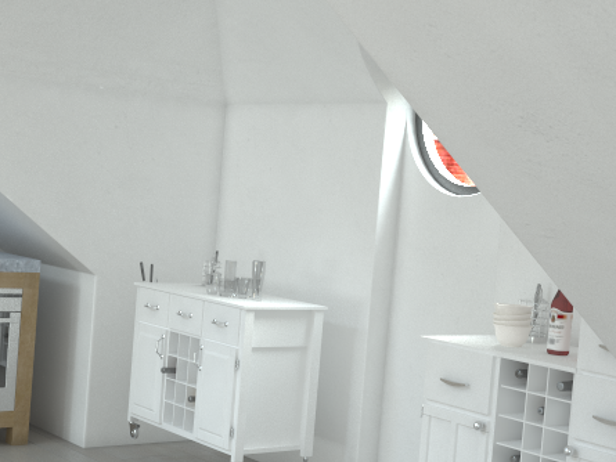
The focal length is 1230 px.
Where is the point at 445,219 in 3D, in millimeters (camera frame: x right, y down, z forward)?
(625, -53, 5563)

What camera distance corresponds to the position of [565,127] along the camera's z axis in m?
2.63

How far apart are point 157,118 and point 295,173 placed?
2.79ft

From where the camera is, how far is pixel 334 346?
19.6ft

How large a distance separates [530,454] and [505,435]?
0.14 m

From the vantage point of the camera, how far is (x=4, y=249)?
7.24m

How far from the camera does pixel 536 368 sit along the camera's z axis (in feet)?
14.1

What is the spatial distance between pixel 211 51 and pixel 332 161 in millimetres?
915

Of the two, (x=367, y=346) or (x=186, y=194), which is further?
(x=186, y=194)

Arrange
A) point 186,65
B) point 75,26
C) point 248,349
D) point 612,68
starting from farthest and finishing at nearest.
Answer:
point 186,65 → point 75,26 → point 248,349 → point 612,68

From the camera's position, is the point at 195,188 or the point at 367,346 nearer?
the point at 367,346

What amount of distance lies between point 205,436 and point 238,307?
644mm

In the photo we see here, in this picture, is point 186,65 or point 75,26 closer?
point 75,26

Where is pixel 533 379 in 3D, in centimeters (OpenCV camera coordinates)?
(80, 52, 428)

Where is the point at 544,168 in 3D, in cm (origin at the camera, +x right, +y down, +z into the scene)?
(55, -15, 282)

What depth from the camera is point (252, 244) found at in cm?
657

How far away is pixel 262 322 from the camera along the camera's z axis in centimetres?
552

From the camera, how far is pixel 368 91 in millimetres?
5753

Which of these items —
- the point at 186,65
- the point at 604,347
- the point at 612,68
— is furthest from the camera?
the point at 186,65

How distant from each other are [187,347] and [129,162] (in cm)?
116

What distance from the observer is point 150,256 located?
6617 millimetres

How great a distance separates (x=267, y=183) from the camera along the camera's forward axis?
648 cm

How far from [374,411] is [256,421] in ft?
2.00
